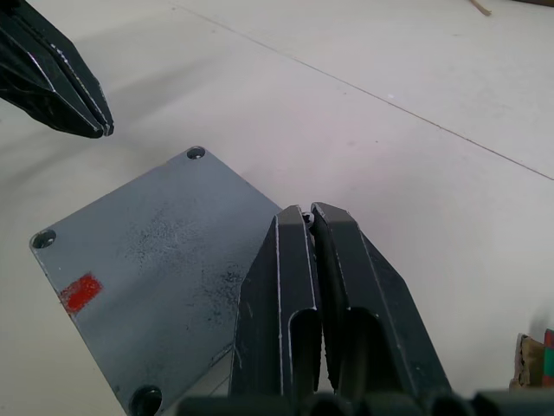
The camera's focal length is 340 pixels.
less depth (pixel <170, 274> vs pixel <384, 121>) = pixel <170, 274>
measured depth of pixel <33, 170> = 23 centimetres
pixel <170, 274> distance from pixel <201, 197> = 3 centimetres
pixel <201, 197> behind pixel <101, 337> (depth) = 3 centimetres
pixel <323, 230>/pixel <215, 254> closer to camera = pixel <323, 230>
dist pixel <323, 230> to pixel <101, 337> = 7 centimetres
